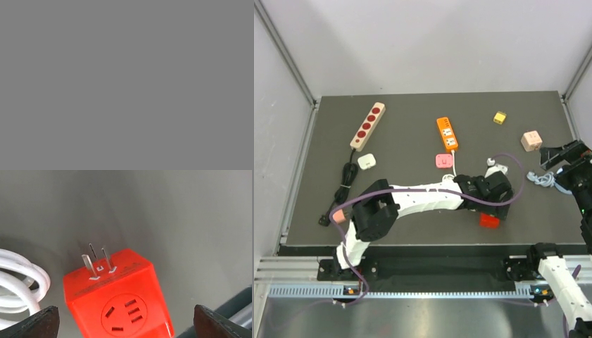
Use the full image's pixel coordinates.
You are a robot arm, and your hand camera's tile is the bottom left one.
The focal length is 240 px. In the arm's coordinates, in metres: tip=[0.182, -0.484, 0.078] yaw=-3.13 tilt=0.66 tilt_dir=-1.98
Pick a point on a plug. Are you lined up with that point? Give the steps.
Plug: at (121, 317)
Going straight down, the gripper lands at: (125, 310)
Offset right in the image ≈ -0.003 m
Offset up in the image ≈ -0.005 m
Image right, in the arm's axes = (cos(yaw), sin(yaw)) = (cos(-3.13), sin(-3.13)) = (-1.000, -0.012)
Image up, in the arm's axes = (-sin(yaw), cos(yaw)) = (0.012, -1.000)
Move = offset right · image right + offset up · image up = -0.003 · (-1.000, -0.012) + (-0.005) · (0.012, -1.000) = (0.003, 0.005) m
Goal = tip + move = (0.182, -0.484) + (0.003, 0.005) = (0.185, -0.479) m
Distance to move = √(0.003² + 0.005²) = 0.006 m
Lined up (within 0.02 m)? 0.006 < 0.02, so yes
